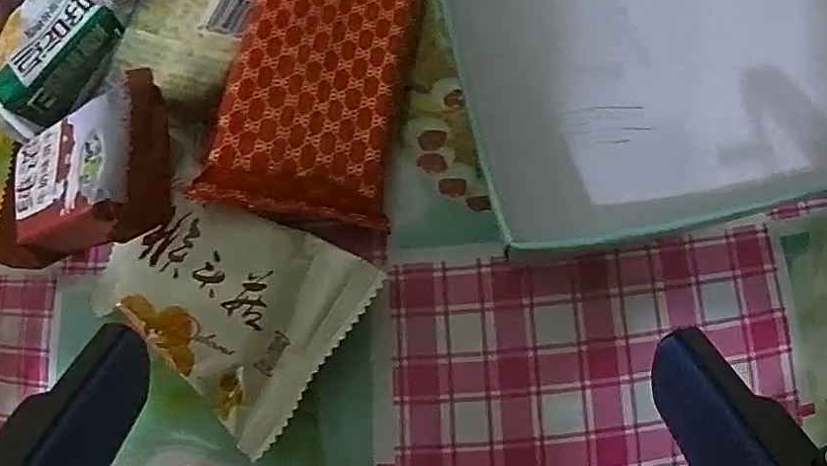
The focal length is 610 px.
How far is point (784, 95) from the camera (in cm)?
18.3
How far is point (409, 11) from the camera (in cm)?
20.9
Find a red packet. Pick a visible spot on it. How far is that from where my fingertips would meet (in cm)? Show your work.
Where the fingertips would meet: at (399, 317), depth: about 12.9 cm
Red packet: at (304, 129), depth: about 18.5 cm
Ahead = object depth - fingertip depth = 18.5 - 12.9 = 5.6 cm
Right of the fingertips: about -2.9 cm
Down from the fingertips: about -4.3 cm
Total distance = sqrt(ahead^2 + right^2 + down^2) = sqrt(5.6^2 + (-2.9)^2 + (-4.3)^2) = 7.6 cm
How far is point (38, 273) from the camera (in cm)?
20.2
